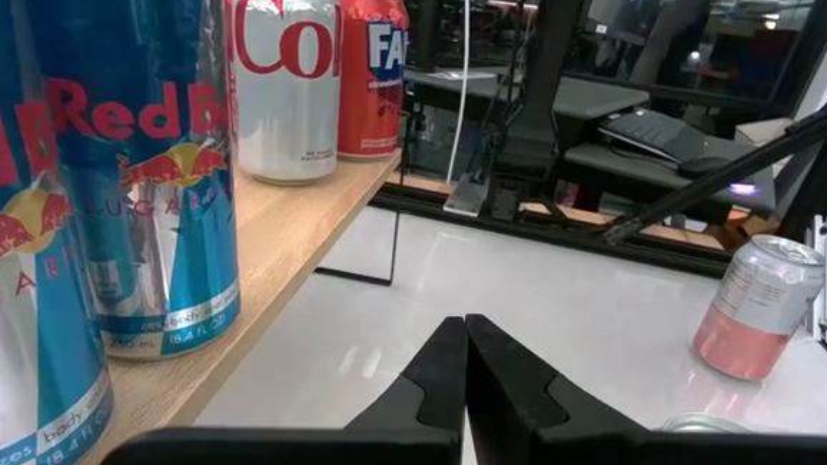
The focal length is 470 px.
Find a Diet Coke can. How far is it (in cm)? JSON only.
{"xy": [773, 282], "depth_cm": 37.3}
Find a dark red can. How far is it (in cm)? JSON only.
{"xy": [375, 17], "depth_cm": 31.8}
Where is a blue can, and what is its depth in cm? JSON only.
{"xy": [130, 46], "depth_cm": 11.0}
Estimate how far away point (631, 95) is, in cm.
126.2
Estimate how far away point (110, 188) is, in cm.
12.2
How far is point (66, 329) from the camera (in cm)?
10.1
